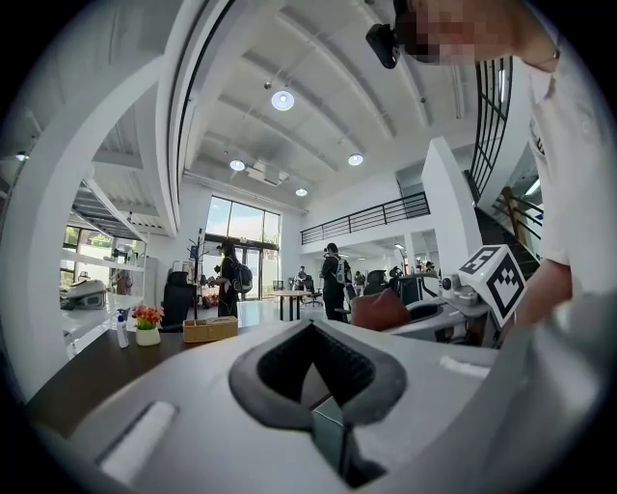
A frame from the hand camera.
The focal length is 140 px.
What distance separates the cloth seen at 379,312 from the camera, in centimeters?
16.8cm
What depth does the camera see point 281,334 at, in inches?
3.2in
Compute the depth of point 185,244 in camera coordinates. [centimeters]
466.8cm
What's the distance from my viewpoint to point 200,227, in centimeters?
513.2cm
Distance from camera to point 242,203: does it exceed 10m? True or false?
False
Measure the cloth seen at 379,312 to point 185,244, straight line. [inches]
263.2in
